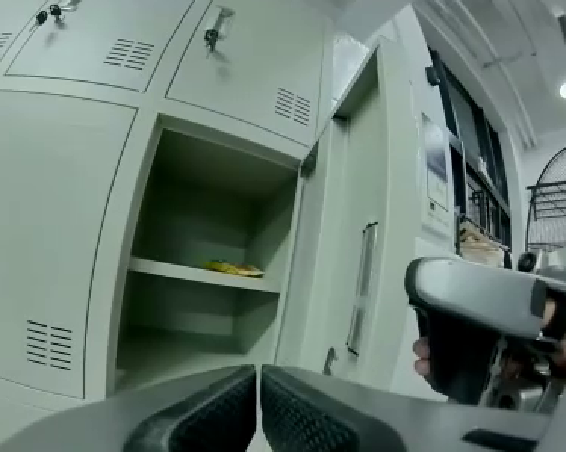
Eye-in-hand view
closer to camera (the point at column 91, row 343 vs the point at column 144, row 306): The point at column 91, row 343
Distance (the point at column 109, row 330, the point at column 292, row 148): 39.0 cm
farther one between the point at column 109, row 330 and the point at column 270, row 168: The point at column 270, row 168
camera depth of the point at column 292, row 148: 38.4 cm
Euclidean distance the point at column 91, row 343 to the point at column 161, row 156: 38.4 cm
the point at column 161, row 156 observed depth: 44.2 cm
